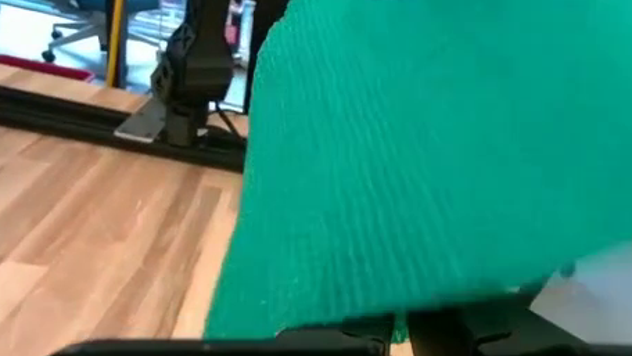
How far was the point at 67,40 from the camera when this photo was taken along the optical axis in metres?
2.97

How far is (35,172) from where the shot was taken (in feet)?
1.82

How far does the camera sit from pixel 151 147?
63.0cm

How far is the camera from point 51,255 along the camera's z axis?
1.485 feet

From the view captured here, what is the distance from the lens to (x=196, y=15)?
543 millimetres

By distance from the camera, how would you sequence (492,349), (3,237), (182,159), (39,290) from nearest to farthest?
(492,349) → (39,290) → (3,237) → (182,159)

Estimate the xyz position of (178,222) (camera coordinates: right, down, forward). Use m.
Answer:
(-0.159, 0.051, 0.531)

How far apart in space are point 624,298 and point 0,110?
2.21m

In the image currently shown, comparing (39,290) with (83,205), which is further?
(83,205)

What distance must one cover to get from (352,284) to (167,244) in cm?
45.5

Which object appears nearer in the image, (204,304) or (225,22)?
(204,304)

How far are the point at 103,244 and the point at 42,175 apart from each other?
148 millimetres

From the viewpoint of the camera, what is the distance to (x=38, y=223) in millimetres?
485

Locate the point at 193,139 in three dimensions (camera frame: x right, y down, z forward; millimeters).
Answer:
(-171, -54, 642)

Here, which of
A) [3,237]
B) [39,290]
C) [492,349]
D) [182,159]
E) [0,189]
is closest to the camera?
[492,349]

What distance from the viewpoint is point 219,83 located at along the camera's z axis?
0.59m

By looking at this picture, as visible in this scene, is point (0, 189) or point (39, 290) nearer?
point (39, 290)

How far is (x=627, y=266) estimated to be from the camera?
2.05 meters

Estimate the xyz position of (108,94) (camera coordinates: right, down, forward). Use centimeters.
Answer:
(-34.1, -13.7, 76.1)

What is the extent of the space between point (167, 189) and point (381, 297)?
54.6 centimetres

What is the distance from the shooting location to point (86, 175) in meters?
0.57

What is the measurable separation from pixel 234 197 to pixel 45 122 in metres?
0.28
